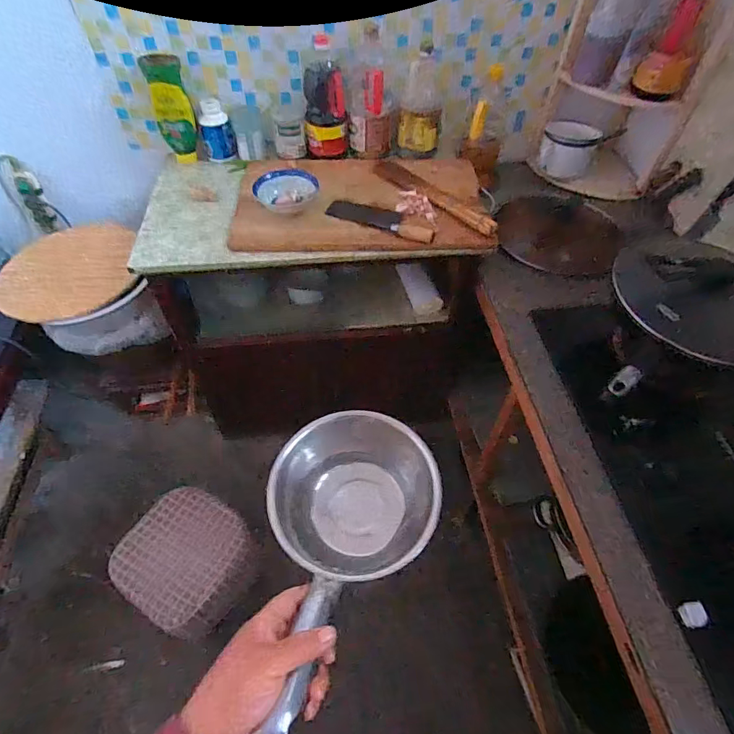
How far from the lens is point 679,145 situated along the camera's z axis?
1035 millimetres

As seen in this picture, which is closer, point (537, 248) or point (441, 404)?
point (537, 248)

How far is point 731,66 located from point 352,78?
794 mm

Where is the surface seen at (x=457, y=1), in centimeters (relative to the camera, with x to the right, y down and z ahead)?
(20.7, -83.0, 100.4)

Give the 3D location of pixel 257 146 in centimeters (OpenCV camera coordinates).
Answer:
(-28.7, -57.9, 116.4)

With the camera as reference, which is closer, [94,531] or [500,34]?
[500,34]

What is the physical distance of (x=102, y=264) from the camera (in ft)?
3.947

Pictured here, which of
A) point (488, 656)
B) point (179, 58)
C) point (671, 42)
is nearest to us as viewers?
point (671, 42)

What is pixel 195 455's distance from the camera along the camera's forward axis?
1.449 meters

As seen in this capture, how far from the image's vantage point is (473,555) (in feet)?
4.123

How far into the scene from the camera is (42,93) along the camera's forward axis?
48.69 inches

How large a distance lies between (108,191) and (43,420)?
0.716 metres

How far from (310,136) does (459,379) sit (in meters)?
0.769

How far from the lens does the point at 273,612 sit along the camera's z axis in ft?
1.265

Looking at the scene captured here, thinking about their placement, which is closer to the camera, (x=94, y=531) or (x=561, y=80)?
(x=561, y=80)

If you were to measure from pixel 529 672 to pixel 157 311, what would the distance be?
1216mm

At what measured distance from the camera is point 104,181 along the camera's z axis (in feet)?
4.448

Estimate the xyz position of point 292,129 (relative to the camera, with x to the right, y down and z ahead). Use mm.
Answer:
(-192, -613, 1141)

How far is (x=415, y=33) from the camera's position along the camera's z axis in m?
1.045

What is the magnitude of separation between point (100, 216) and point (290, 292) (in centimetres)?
70.5

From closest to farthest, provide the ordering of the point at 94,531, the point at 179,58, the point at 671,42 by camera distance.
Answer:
the point at 671,42 → the point at 179,58 → the point at 94,531

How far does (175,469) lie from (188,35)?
1.188 metres

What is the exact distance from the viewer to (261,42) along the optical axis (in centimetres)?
105.3
